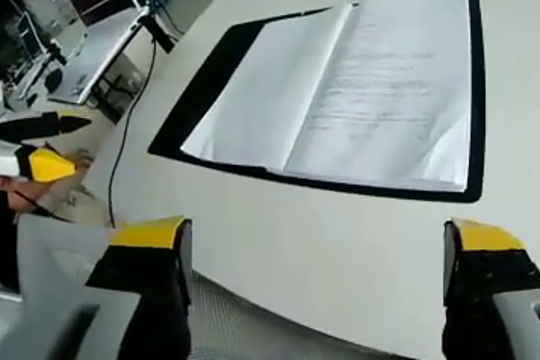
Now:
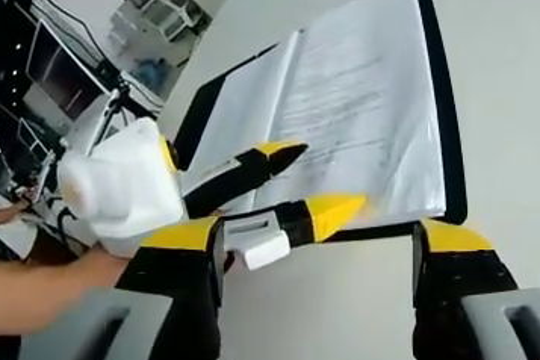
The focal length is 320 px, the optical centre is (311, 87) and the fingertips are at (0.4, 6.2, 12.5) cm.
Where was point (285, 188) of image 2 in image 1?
[325, 138]
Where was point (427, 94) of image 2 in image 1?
[467, 96]
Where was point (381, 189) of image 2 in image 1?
[417, 159]
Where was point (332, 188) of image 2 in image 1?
[373, 149]
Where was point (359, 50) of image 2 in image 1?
[412, 42]
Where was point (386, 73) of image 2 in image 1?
[435, 69]
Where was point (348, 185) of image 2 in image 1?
[389, 149]
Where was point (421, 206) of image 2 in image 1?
[451, 179]
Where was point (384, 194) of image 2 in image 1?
[419, 163]
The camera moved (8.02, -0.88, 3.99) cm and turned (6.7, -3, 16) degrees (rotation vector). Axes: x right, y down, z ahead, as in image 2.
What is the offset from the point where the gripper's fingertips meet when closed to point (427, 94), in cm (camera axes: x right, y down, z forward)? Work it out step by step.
Same point in image 1: (467, 96)
Lens distortion: too large to triangulate
Estimated depth ≈ 24.9 cm
Right of the camera ≈ 9.5 cm
Down from the camera ≈ 0.6 cm
Offset = (right, down, depth) - fingertips = (9.5, 0.6, 24.9) - (0.4, 6.2, 12.5) = (9.1, -5.6, 12.4) cm
Between the fingers? no
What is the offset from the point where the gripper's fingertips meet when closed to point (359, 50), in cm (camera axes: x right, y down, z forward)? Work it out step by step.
Same point in image 1: (412, 42)
Lens distortion: too large to triangulate
Estimated depth ≈ 34.9 cm
Right of the camera = (x - centre x) × depth / focal length = (359 - 311) × 34.9 / 320 = 5.2 cm
Down from the camera = (y - centre y) × depth / focal length = (50 - 87) × 34.9 / 320 = -4.0 cm
Offset = (right, down, depth) - fingertips = (5.2, -4.0, 34.9) - (0.4, 6.2, 12.5) = (4.8, -10.2, 22.4) cm
Between the fingers? no
